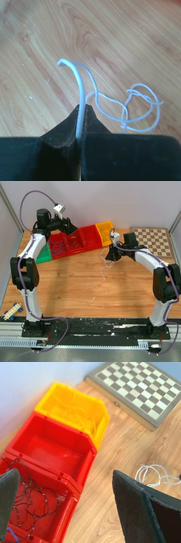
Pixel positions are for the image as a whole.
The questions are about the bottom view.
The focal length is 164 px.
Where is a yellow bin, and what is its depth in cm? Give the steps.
Position in the image: (49, 403)
Endpoints: (46, 392), (105, 429)
Apparent span = sqrt((105 - 46)^2 + (429 - 392)^2) = 70 px
Physical span ≈ 18.5 cm
Distance from the camera = focal length * physical span / apparent span = 164 * 18.5 / 70 = 43.3 cm
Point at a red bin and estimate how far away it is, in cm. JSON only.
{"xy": [75, 503], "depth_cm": 34.1}
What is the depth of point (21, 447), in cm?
38.9
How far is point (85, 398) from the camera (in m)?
0.434
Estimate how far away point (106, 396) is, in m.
0.553
